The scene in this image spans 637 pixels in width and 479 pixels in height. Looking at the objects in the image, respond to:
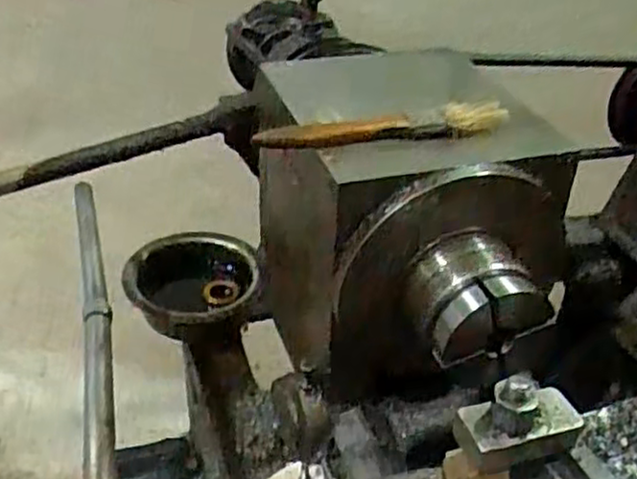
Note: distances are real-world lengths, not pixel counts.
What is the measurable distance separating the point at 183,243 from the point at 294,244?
0.193 meters

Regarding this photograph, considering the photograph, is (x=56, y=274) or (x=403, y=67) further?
(x=56, y=274)

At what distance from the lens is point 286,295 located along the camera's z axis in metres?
0.663

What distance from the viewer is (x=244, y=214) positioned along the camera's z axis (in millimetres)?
1267

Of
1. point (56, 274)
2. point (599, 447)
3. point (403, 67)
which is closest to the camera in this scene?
point (599, 447)

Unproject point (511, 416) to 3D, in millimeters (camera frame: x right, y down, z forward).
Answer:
(85, 78, 323)

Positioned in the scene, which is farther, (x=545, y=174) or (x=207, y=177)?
(x=207, y=177)

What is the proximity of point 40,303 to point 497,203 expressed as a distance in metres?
1.724

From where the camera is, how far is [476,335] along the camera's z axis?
39.9cm

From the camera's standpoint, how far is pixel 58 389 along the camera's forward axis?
1.731 meters

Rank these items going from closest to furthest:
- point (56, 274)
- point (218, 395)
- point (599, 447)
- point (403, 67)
point (599, 447) < point (403, 67) < point (218, 395) < point (56, 274)

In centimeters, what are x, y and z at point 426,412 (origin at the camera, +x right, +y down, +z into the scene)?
(7.5, 12.0, 51.2)

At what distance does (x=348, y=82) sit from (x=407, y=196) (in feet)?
0.640

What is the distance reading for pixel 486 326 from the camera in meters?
0.396

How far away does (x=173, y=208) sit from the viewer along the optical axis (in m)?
1.288

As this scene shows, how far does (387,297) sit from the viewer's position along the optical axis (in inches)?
17.20

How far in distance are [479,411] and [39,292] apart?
1.775 m

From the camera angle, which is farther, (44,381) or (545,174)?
(44,381)

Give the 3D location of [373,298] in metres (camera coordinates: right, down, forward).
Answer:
(0.033, 0.035, 0.439)

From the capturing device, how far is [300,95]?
580mm

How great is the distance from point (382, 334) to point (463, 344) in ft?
0.208

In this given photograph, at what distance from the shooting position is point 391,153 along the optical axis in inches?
17.21

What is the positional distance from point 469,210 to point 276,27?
344 mm
